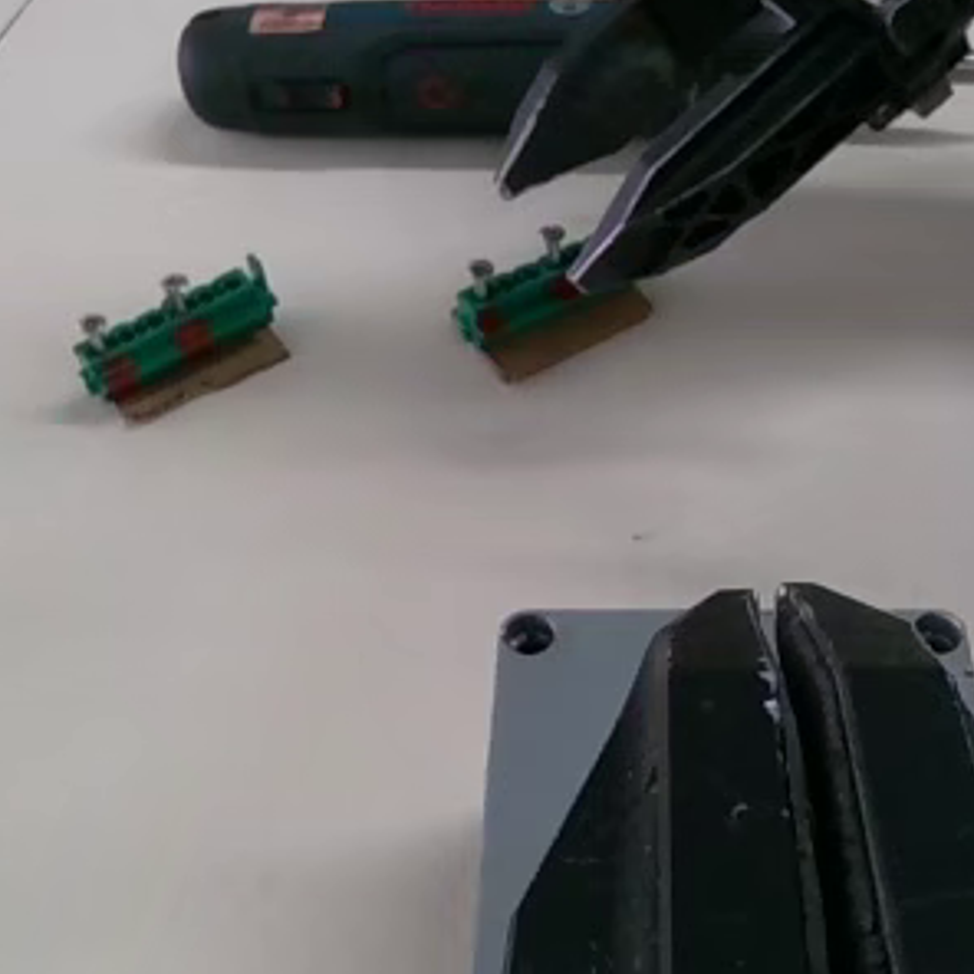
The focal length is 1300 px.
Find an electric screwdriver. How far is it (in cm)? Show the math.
Position in the image: (399, 64)
Endpoints: (399, 1), (399, 136)
Span in the image = 136 - 1 = 135 px
Real span: about 3.6 cm
Depth = focal length * real span / span in the image = 1300 * 3.6 / 135 = 34.7 cm
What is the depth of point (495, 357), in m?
0.32
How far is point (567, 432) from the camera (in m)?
0.30
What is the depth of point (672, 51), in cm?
29.6
